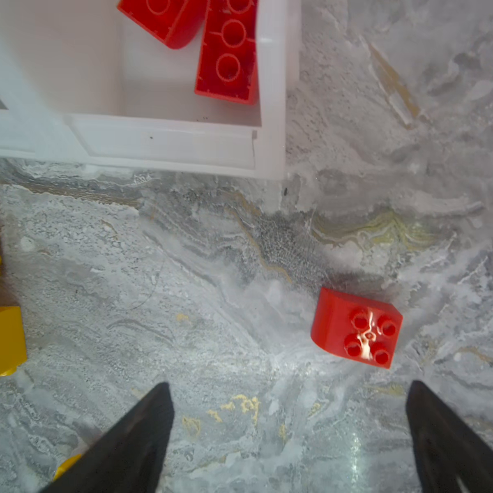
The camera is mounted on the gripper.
Let me know the length of the small red plastic brick at 357,324.
(A) 25 millimeters
(B) 49 millimeters
B
What's the depth to the red lego at 226,81?
(A) 211 millimeters
(B) 103 millimeters
(C) 147 millimeters
(D) 72 millimeters
C
